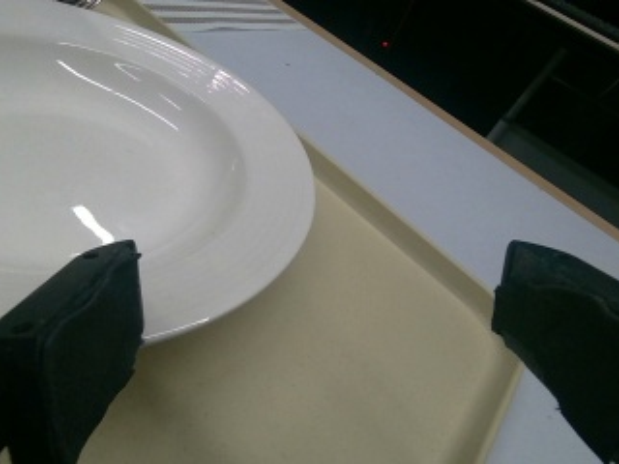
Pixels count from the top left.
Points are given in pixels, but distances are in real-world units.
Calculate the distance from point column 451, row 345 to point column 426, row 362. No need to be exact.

Roughly 2 centimeters in a straight line.

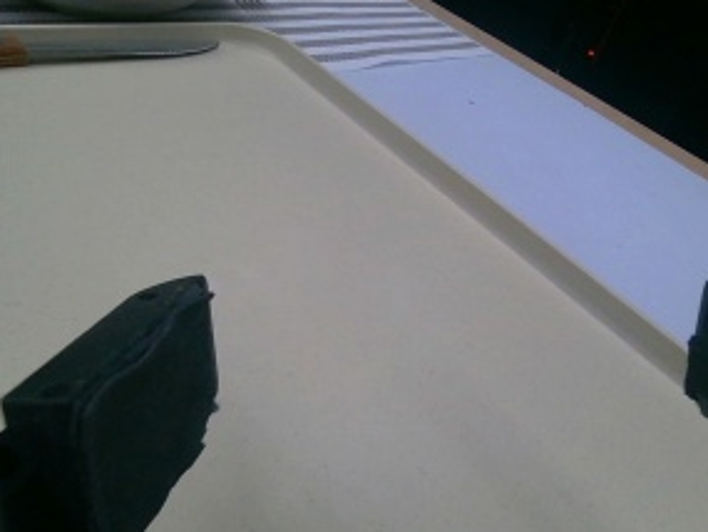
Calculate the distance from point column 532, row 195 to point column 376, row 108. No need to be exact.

Roughly 10 centimeters in a straight line.

